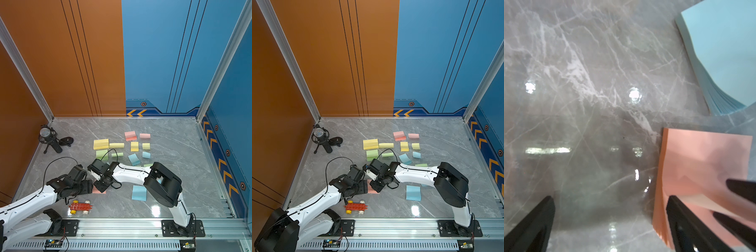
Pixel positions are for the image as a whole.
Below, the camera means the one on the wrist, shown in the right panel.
The camera is separated from the spot at [741, 46] by 5in.
In camera coordinates, the spot at [705, 24] has a depth of 4in.
The camera is separated from the spot at [552, 74] by 3in.
